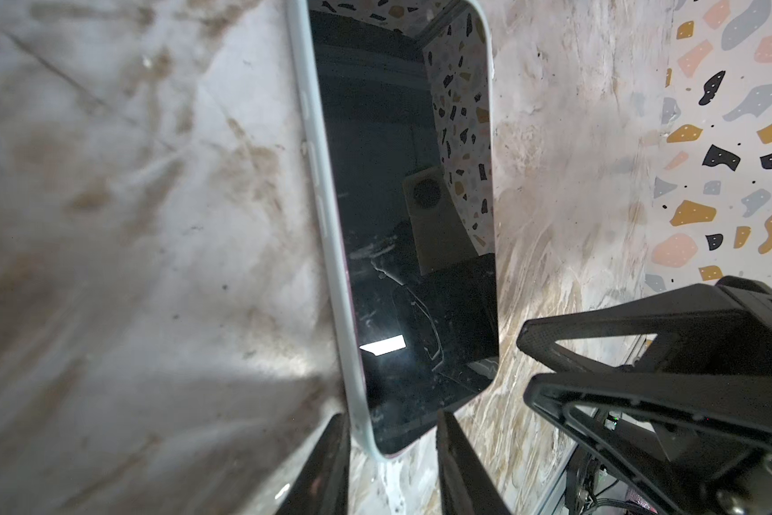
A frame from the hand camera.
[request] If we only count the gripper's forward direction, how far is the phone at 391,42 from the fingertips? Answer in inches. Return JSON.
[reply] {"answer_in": 2.1}
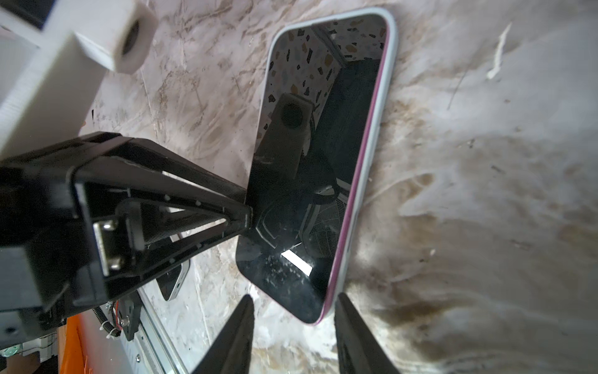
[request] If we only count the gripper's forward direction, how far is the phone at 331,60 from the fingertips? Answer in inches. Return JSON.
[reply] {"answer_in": 2.5}
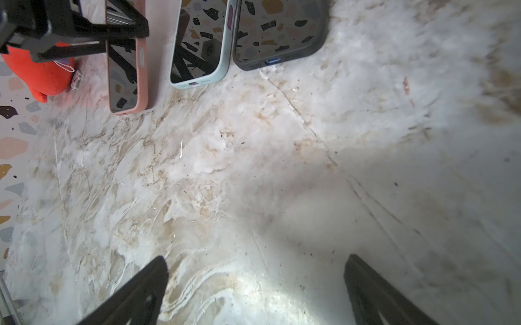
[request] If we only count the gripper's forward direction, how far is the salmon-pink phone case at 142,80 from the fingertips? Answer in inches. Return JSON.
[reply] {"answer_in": 6.0}
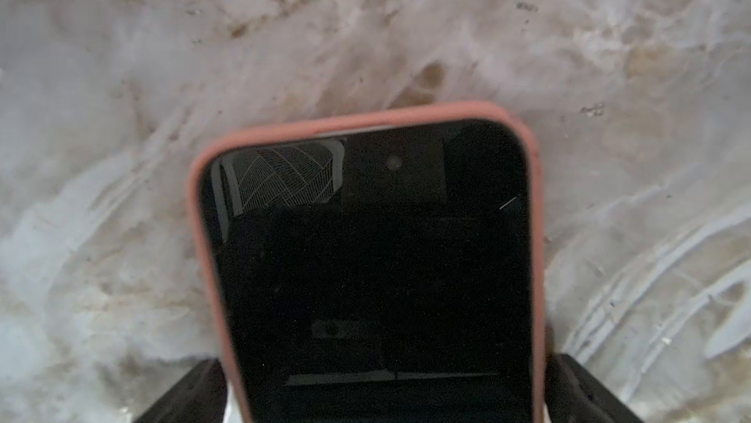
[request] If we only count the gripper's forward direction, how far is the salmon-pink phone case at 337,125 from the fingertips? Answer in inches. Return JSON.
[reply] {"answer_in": 0.5}
